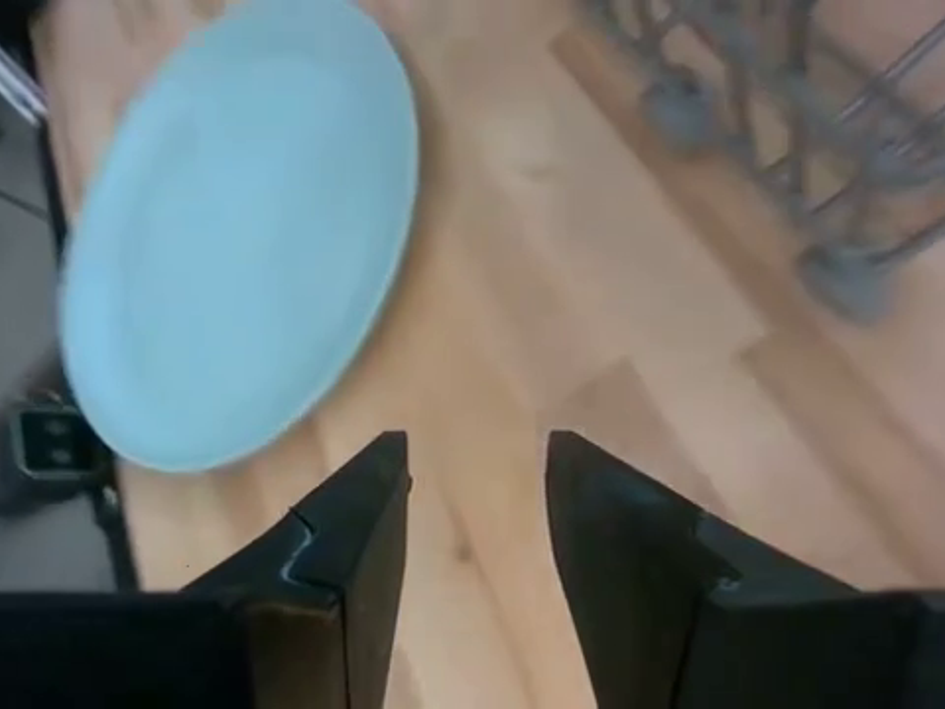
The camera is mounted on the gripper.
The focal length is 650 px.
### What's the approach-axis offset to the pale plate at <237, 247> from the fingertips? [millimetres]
256 millimetres

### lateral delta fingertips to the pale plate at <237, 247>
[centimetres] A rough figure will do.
Left: 12 centimetres

